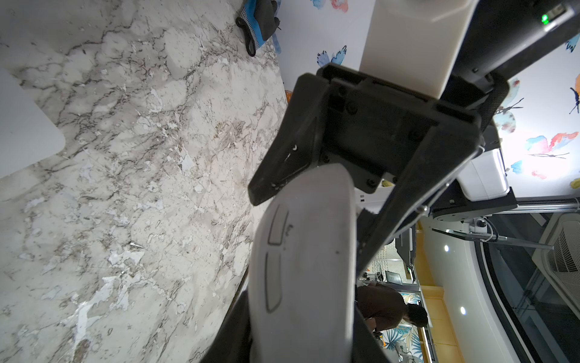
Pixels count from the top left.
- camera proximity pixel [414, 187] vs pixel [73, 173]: pixel [414, 187]
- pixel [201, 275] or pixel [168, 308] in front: pixel [168, 308]
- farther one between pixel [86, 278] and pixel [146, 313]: pixel [146, 313]
